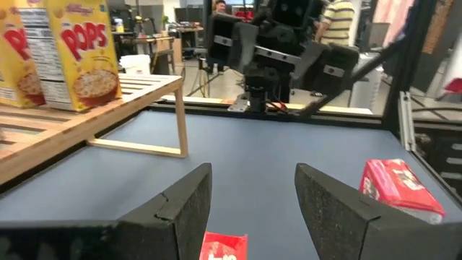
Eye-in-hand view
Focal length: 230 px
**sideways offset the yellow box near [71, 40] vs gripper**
17.3 centimetres to the left.

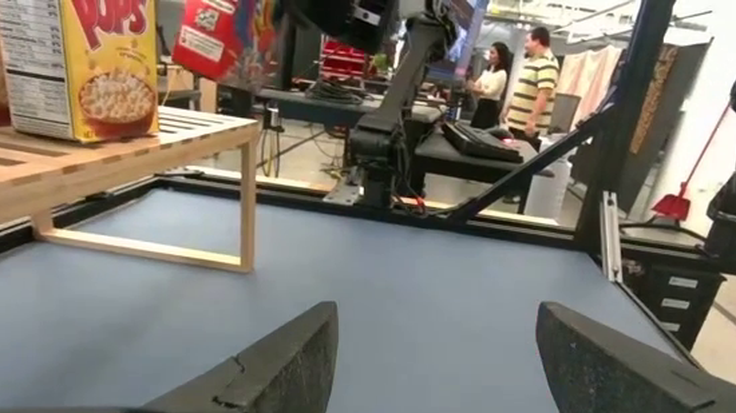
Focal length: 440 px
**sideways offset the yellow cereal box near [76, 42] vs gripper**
18.3 centimetres to the left.

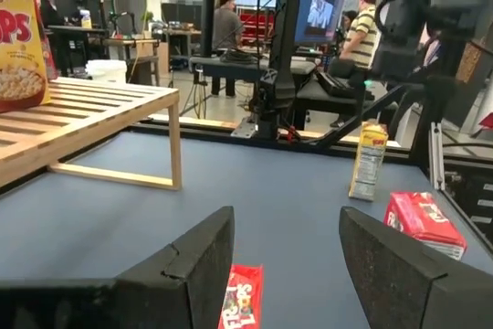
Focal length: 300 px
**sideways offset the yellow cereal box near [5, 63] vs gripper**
24.9 centimetres to the left.

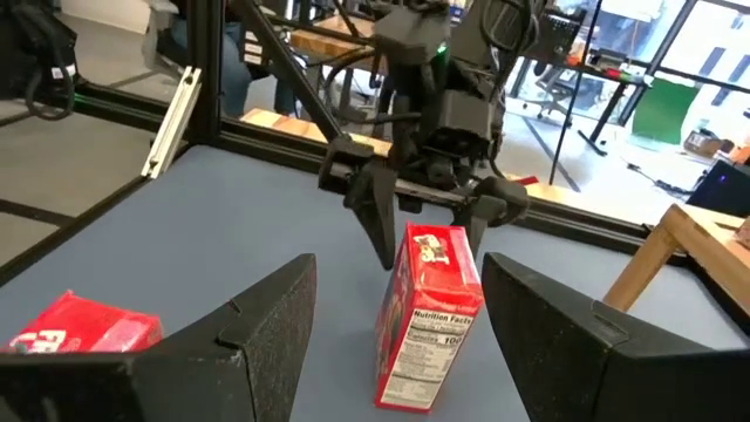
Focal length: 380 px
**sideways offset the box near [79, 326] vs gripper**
12.4 centimetres to the left.

